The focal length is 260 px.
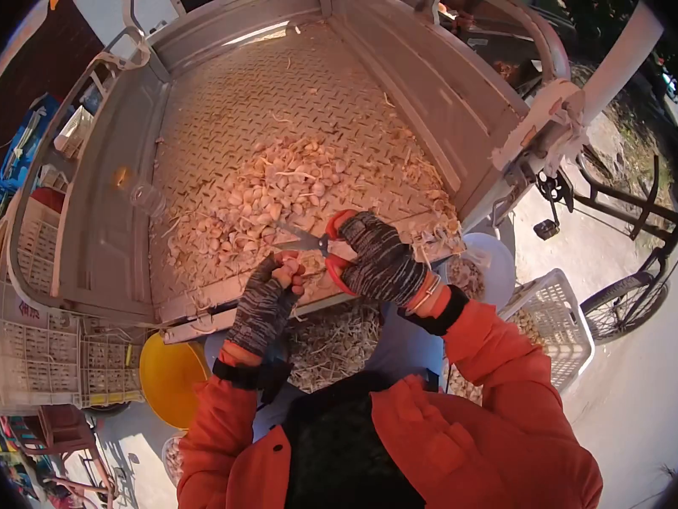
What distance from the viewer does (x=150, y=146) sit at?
2.098 ft

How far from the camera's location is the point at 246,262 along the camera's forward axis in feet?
1.66

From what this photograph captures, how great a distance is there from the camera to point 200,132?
651 millimetres

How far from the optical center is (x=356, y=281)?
1.019ft

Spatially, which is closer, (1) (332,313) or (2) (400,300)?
(2) (400,300)

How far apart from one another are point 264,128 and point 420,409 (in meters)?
0.69

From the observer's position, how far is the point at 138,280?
0.50m

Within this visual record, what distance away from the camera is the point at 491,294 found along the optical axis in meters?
0.83

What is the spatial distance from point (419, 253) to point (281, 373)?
1.080 feet

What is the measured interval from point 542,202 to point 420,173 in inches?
44.47

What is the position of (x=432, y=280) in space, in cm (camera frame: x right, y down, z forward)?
(11.7, 3.3, 31.0)

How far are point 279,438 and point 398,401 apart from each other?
6.05 inches

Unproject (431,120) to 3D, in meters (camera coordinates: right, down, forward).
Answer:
(0.200, -0.293, 0.489)

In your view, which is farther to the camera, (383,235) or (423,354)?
(423,354)

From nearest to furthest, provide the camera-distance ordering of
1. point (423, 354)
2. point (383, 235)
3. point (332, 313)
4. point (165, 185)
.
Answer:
1. point (383, 235)
2. point (423, 354)
3. point (165, 185)
4. point (332, 313)

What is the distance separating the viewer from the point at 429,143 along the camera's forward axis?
508 millimetres

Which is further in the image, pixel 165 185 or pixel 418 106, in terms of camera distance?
pixel 165 185

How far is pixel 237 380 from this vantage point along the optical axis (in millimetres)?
304

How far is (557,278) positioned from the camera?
627mm

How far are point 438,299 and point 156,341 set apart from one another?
0.86 metres

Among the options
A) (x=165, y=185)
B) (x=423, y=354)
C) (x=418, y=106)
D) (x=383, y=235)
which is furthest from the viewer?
(x=165, y=185)

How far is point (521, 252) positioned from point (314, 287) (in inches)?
38.76

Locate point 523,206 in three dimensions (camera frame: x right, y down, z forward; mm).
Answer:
(919, -243, 1046)
